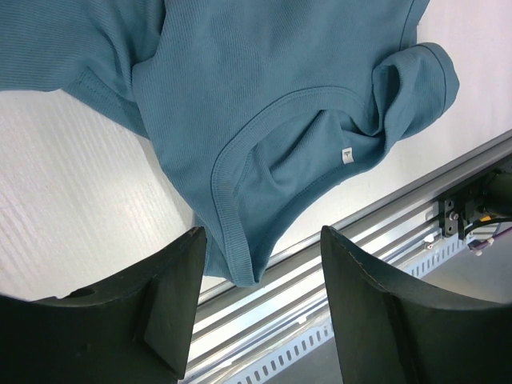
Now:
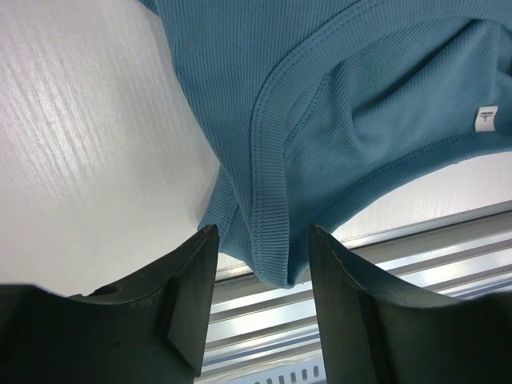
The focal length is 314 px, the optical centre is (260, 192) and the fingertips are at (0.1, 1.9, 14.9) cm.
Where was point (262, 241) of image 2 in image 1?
[234, 259]
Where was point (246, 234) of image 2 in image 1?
[222, 257]
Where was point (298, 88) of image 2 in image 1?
[235, 162]
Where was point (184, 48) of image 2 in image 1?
[165, 154]
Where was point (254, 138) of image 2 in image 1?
[215, 197]
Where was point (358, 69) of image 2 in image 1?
[266, 144]
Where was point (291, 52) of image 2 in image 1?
[227, 144]
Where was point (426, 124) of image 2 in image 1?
[314, 166]
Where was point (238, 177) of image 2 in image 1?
[212, 222]
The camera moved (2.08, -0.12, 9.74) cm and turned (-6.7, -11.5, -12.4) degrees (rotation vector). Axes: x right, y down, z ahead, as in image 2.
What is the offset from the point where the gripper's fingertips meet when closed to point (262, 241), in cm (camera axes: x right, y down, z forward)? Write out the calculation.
Same point in image 1: (234, 259)
Lens distortion: small
With the camera's turn undone = (234, 259) rotated by (6.7, 11.5, 12.4) degrees = (287, 221)
Shift in x = 287 - 262 = 25 px
Pixels from centre = 287 - 260 = 27 px
Depth = (focal length × move right - pixels from centre × move ahead) / shift = (314 × 2.08 - 27 × 9.74) / 25 = (653.12 - 262.98) / 25 = 390.14 / 25 = 15.6 cm
Right of the camera = (x - centre x) × depth / focal length = (262 - 260) × 15.6 / 314 = 0.1 cm
Down from the camera = (y - centre y) × depth / focal length = (241 - 192) × 15.6 / 314 = 2.4 cm
Offset = (right, down, depth) - fingertips = (0.1, 2.4, 15.6) - (0.1, 1.9, 14.9) = (0.0, 0.5, 0.7) cm
Would the fingertips close on that exact spot? yes
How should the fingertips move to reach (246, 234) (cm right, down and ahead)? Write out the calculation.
Same point in image 1: (222, 257)
Lens distortion: small
With the camera's turn undone = (222, 257) rotated by (6.7, 11.5, 12.4) degrees = (276, 217)
Shift in x = 276 - 246 = 30 px
Pixels from centre = 276 - 260 = 16 px
Depth = (focal length × move right - pixels from centre × move ahead) / shift = (314 × 2.08 - 16 × 9.74) / 30 = (653.12 - 155.84) / 30 = 497.28 / 30 = 16.6 cm
Right of the camera = (x - centre x) × depth / focal length = (246 - 260) × 16.6 / 314 = -0.7 cm
Down from the camera = (y - centre y) × depth / focal length = (234 - 192) × 16.6 / 314 = 2.2 cm
Offset = (right, down, depth) - fingertips = (-0.7, 2.2, 16.6) - (0.1, 1.9, 14.9) = (-0.8, 0.3, 1.7) cm
Would the fingertips close on that exact spot? maybe
